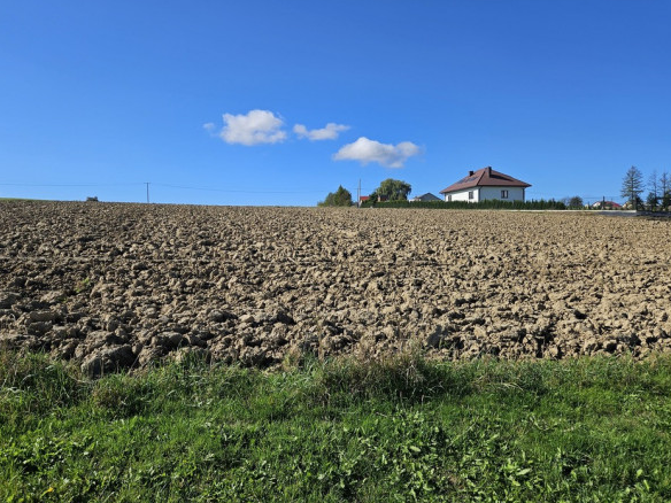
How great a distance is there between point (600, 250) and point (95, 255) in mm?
11502

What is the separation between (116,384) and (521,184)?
59.0 meters

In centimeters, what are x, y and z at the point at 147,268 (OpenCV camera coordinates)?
(-340, 30, 767)

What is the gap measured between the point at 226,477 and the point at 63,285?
522cm

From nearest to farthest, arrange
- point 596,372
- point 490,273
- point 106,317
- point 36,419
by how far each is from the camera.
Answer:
point 36,419 < point 596,372 < point 106,317 < point 490,273

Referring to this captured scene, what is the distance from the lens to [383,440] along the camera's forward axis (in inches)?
132

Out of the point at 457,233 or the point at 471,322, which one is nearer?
the point at 471,322

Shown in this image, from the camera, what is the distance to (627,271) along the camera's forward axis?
851 centimetres

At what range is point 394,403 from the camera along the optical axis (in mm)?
3878

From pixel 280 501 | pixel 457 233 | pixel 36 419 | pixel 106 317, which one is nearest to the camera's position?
pixel 280 501

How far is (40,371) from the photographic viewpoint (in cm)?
393

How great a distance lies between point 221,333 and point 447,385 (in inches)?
102

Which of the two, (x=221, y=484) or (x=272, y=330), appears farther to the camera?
(x=272, y=330)

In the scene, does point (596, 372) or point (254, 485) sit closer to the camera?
point (254, 485)

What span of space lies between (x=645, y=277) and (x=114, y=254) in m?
10.2

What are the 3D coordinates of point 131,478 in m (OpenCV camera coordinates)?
(-1.38, 1.54, 2.89)

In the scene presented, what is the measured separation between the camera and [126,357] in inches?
177

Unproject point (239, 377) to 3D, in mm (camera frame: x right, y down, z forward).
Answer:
(-928, 1216, 4124)

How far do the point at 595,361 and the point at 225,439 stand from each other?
399cm

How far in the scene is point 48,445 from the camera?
125 inches

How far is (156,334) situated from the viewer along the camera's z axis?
4806 millimetres

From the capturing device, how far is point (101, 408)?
3609mm

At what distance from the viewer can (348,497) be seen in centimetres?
284
